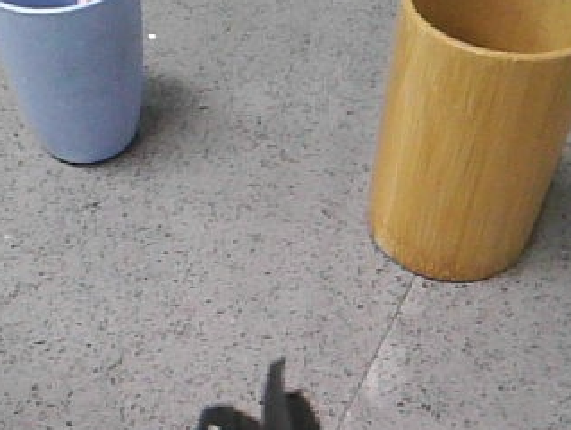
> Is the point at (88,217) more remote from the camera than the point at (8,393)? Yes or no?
Yes.
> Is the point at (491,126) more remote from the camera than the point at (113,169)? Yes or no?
No.
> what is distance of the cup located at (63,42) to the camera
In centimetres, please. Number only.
40.2
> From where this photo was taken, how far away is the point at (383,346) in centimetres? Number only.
39.9
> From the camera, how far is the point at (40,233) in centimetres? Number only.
44.0
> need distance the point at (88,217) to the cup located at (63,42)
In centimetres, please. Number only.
9.3
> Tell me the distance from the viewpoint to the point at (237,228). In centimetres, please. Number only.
44.6
